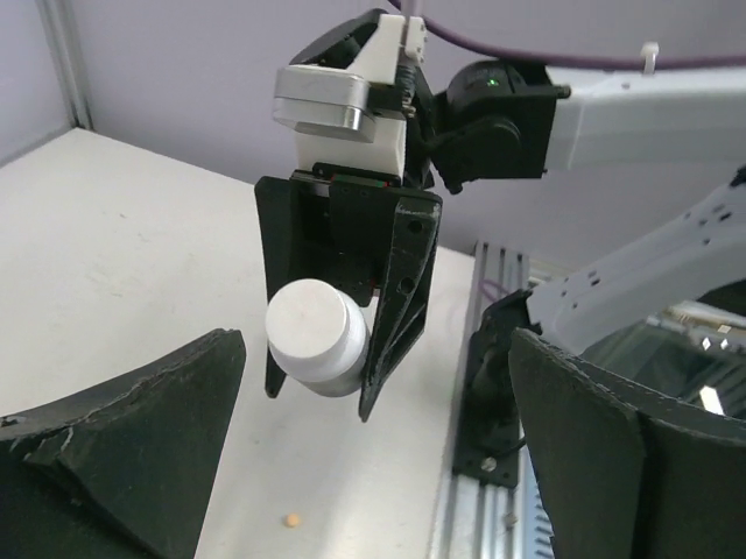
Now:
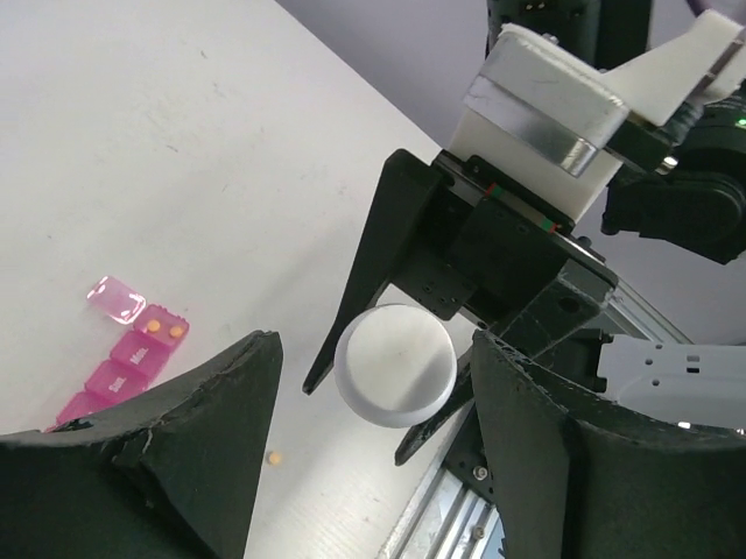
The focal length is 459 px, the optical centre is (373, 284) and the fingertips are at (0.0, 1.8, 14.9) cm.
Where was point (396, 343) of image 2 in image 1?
[296, 307]
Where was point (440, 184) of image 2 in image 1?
[299, 189]
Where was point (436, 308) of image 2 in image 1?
[355, 298]
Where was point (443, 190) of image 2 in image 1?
[308, 196]
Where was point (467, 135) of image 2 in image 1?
[303, 150]
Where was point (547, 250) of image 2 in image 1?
[387, 200]
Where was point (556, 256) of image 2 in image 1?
[394, 200]
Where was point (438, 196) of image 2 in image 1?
[307, 201]
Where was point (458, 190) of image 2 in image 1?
[317, 191]
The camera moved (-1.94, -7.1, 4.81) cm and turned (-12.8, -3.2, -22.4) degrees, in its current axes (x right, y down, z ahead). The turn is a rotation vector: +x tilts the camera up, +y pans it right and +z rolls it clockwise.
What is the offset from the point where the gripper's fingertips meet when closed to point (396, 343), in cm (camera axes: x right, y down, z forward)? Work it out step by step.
Match in image 1: (296, 307)
Lens distortion: small
Corrected for the turn = (296, 307) rotated by (12.8, 3.2, 22.4) degrees = (337, 180)
Shift in y = 180 - 343 = -163 px
Pixels from centre = 180 - 284 = -104 px
Depth = (focal length * move down - pixels from centre * move ahead) / shift = (459 * (-7.1) - (-104) * 4.81) / (-163) = (-3258.9 - (-500.24)) / (-163) = -2758.66 / (-163) = 16.9 cm
Right of the camera = (x - centre x) * depth / focal length = (396 - 373) * 16.9 / 459 = 0.8 cm
Down from the camera = (y - centre y) * depth / focal length = (343 - 284) * 16.9 / 459 = 2.2 cm
Offset = (right, down, depth) - fingertips = (0.8, 2.2, 16.9) - (0.0, 1.8, 14.9) = (0.8, 0.4, 2.0) cm
Would the fingertips close on that exact spot? maybe
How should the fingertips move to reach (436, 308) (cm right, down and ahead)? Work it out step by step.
Match in image 1: (355, 298)
Lens distortion: small
Corrected for the turn = (355, 298) rotated by (12.8, 3.2, 22.4) degrees = (396, 194)
Shift in y = 194 - 308 = -114 px
Pixels from centre = 194 - 284 = -90 px
Depth = (focal length * move down - pixels from centre * move ahead) / shift = (459 * (-7.1) - (-90) * 4.81) / (-114) = (-3258.9 - (-432.9)) / (-114) = -2826 / (-114) = 24.8 cm
Right of the camera = (x - centre x) * depth / focal length = (436 - 373) * 24.8 / 459 = 3.4 cm
Down from the camera = (y - centre y) * depth / focal length = (308 - 284) * 24.8 / 459 = 1.3 cm
Offset = (right, down, depth) - fingertips = (3.4, 1.3, 24.8) - (0.0, 1.8, 14.9) = (3.4, -0.5, 9.9) cm
Would the fingertips close on that exact spot? no
